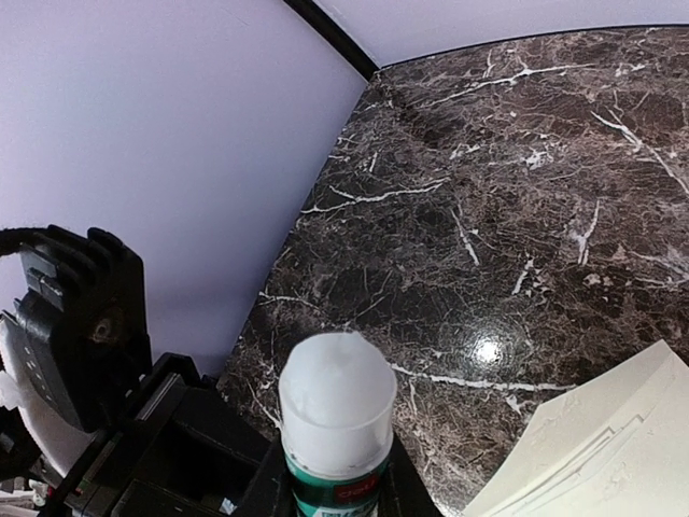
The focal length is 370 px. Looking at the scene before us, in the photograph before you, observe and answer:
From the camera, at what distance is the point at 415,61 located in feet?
2.040

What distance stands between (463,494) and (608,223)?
0.282 metres

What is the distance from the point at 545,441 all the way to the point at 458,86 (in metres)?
0.493

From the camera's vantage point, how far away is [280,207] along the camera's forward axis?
0.671 m

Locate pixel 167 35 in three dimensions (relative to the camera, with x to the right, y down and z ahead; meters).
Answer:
(-0.275, -0.368, 0.488)

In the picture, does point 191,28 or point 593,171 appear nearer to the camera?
point 593,171

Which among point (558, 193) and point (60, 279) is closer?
point (60, 279)

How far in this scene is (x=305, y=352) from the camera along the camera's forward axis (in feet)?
0.204

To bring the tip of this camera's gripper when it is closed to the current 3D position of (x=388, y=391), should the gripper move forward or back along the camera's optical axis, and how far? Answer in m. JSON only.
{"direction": "back", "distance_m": 0.035}

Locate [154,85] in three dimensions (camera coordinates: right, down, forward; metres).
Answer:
(-0.286, -0.276, 0.496)

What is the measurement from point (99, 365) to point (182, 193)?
53.0 centimetres

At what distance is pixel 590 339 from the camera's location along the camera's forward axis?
25.5 centimetres

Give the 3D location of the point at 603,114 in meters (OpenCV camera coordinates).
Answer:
(0.303, -0.163, 0.318)

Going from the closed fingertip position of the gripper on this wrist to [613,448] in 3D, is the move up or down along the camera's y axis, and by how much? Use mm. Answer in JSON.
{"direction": "down", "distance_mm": 93}

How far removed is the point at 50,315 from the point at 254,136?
0.607 m

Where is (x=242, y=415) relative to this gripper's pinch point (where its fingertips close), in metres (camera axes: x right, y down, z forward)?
(-0.141, 0.187, 0.428)

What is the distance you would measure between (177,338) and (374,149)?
0.460 m

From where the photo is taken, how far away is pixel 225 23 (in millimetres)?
544

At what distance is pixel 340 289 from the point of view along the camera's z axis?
497 millimetres

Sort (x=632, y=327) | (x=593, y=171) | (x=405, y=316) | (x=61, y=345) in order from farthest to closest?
(x=405, y=316)
(x=593, y=171)
(x=632, y=327)
(x=61, y=345)

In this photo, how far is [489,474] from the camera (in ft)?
0.867

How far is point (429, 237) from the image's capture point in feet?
1.408

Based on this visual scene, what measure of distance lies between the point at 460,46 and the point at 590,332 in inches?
20.73

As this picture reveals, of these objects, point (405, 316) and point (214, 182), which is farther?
point (214, 182)

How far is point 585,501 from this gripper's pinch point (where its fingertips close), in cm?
25.4

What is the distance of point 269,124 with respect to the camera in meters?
0.632

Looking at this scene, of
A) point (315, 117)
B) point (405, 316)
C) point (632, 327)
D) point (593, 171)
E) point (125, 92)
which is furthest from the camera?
point (315, 117)
